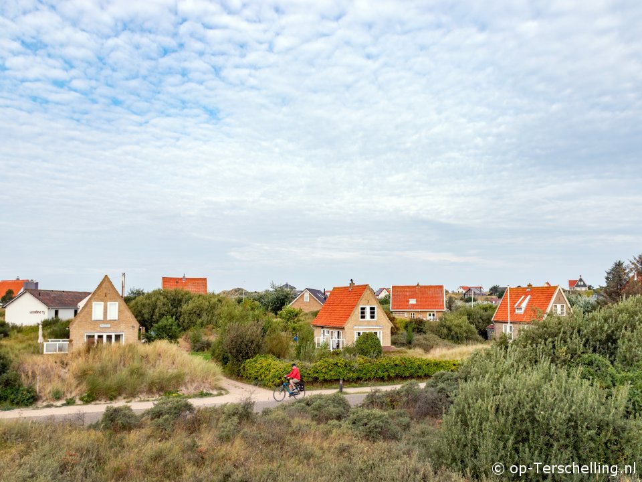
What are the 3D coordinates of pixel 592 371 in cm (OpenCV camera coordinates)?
(507, 243, 903)

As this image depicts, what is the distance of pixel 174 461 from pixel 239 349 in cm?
1792

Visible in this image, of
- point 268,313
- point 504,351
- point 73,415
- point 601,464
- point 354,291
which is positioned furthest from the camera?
point 268,313

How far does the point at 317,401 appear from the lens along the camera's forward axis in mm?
13703

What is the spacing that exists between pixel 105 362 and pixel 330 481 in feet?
53.5

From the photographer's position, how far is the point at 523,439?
6734 millimetres

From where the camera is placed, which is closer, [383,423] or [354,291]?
[383,423]

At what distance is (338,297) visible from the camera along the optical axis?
40.0 m

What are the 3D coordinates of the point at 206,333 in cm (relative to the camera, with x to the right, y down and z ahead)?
(-967, 780, 4106)

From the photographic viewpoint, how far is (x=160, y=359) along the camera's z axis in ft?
70.3

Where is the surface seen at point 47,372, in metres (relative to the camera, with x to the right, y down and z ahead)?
(-10.71, 5.15, 18.97)

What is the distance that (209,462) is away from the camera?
7605 millimetres

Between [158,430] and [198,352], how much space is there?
24.5 meters

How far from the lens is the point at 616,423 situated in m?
6.76

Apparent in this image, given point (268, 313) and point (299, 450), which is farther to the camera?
point (268, 313)

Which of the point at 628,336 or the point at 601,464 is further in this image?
the point at 628,336

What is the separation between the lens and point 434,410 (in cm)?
1370

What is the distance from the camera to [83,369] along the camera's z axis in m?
19.2

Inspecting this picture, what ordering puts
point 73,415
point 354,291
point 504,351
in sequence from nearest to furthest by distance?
point 504,351
point 73,415
point 354,291

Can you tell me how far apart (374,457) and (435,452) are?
93 centimetres

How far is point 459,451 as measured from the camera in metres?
6.89

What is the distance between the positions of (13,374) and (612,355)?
63.2 ft

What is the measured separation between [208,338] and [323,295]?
127 ft
